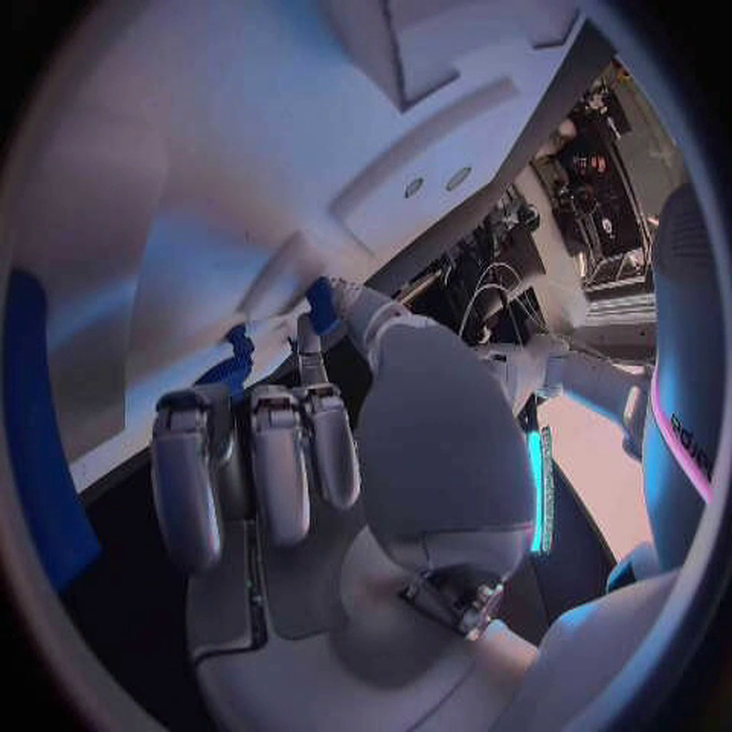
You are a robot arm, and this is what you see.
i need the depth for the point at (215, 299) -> Approximately 8.0 centimetres.
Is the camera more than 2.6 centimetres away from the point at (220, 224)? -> Yes.
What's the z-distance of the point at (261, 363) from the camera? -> Approximately 23.7 centimetres.
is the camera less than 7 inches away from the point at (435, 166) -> Yes.
